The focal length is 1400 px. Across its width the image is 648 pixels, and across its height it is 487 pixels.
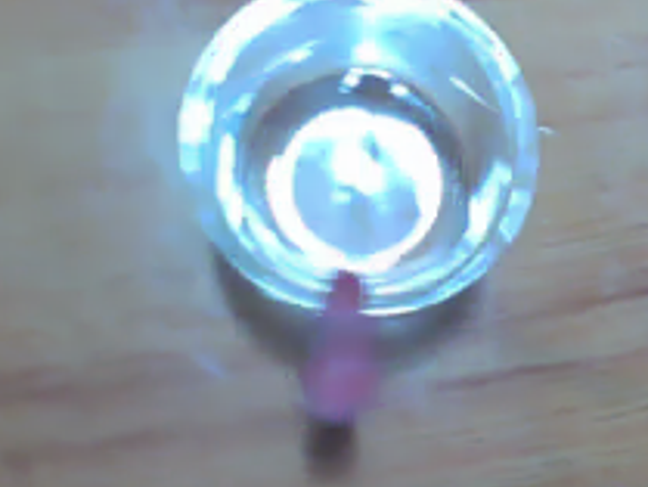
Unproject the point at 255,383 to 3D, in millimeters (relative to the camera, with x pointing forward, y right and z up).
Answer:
(371, -18, -37)

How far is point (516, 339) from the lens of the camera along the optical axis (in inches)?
14.63

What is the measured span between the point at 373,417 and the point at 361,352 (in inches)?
4.70

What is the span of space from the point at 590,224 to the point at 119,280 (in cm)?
12.6

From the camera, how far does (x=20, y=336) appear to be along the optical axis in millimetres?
371

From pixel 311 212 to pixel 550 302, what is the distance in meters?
0.068

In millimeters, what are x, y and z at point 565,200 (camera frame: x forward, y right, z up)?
(374, 64, 12)

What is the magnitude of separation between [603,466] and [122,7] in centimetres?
17.6

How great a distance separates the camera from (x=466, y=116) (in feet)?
1.210

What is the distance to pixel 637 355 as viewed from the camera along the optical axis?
0.371 metres

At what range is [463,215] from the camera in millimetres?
372

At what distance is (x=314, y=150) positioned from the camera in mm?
374

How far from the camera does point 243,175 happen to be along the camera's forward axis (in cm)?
37.3

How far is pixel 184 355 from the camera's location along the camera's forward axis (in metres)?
0.371

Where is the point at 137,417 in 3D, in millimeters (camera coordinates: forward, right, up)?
(370, -49, -46)

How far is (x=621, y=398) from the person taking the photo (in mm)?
370
